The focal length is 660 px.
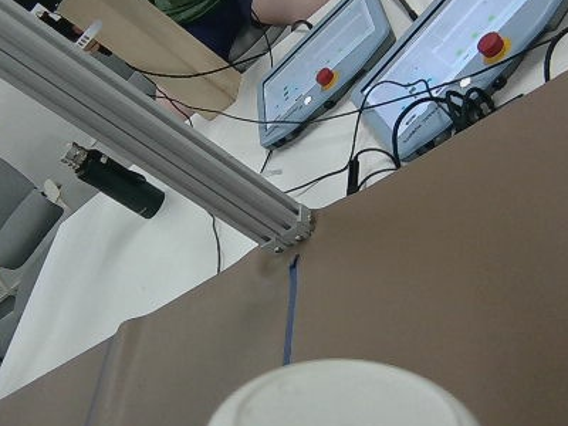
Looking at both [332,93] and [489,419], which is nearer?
[489,419]

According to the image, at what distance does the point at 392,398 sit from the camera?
0.16 meters

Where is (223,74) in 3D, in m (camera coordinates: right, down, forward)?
(-0.131, -0.300, 1.409)

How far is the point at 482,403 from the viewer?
467 mm

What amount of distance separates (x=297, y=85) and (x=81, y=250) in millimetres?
806

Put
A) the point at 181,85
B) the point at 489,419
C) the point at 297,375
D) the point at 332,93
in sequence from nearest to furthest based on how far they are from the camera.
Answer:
the point at 297,375
the point at 489,419
the point at 332,93
the point at 181,85

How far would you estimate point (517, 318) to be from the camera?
1.569 feet

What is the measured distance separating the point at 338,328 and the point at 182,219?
0.73 meters

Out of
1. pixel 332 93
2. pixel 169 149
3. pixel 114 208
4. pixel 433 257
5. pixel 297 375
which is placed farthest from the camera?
pixel 114 208

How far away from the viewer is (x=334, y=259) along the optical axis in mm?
677

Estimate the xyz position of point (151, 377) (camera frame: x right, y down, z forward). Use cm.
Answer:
(-16.7, 20.6, 84.0)

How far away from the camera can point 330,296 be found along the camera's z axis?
0.65 m

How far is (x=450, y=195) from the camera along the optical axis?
23.40 inches

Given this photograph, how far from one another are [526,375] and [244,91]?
3.384 feet

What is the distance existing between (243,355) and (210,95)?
0.80 meters

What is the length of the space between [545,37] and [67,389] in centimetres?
83.0

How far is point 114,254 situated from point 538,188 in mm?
1121

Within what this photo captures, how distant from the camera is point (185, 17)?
5.398ft

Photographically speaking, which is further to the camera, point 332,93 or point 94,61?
point 332,93

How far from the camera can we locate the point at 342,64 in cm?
104.7

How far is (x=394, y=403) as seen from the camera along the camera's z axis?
0.510ft

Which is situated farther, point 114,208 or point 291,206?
point 114,208

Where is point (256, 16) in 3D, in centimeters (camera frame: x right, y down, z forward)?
(-6.6, -47.2, 154.9)
